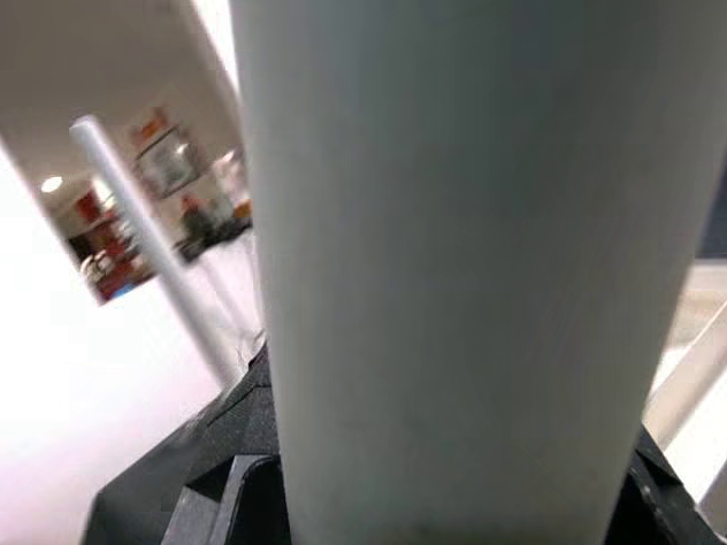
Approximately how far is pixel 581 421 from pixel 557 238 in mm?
24

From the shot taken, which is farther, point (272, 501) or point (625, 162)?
point (272, 501)

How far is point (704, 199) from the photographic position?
0.046 meters

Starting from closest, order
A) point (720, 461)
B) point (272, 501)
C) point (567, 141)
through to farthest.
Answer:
point (567, 141) < point (272, 501) < point (720, 461)

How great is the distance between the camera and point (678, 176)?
42 mm

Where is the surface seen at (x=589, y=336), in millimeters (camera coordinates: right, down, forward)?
(23, 7, 48)

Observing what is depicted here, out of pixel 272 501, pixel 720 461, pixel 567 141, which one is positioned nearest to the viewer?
pixel 567 141

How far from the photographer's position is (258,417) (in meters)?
0.068

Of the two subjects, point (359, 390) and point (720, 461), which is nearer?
point (359, 390)

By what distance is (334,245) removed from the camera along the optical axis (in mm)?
48

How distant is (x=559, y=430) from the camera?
5.3 cm

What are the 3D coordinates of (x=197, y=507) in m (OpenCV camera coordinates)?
(-0.021, 0.030, 0.060)

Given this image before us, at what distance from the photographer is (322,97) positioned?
0.043m

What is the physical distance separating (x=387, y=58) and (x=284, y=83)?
0.036 feet

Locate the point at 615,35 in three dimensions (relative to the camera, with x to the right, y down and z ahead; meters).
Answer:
(0.020, -0.019, 0.037)

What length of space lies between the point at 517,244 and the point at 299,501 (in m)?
0.044

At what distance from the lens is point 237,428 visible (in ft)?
0.220

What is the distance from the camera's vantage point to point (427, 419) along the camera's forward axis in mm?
53

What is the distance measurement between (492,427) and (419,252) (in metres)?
0.023

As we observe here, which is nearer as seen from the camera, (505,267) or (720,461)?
(505,267)

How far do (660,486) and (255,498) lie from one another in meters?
0.056

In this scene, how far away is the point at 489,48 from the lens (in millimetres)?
38
